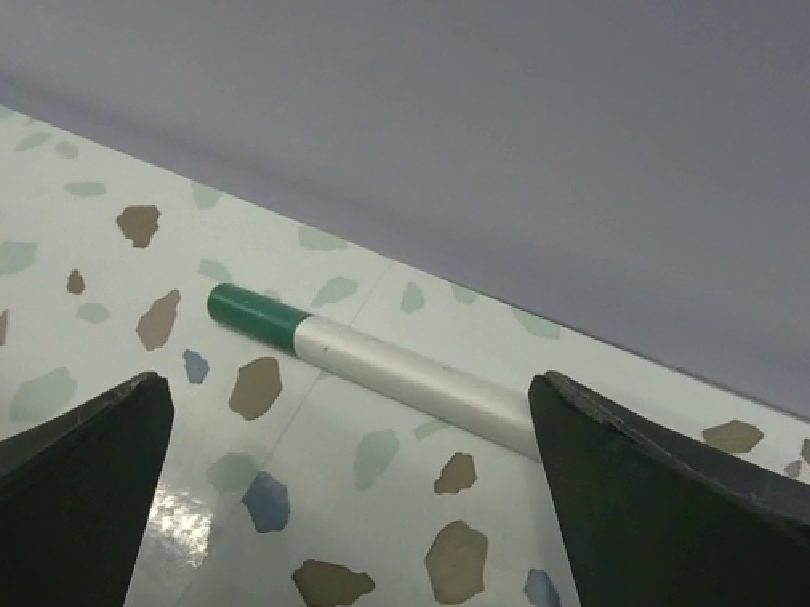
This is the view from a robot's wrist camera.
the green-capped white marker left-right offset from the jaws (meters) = 0.018 to the right
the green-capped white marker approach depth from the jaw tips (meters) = 0.013
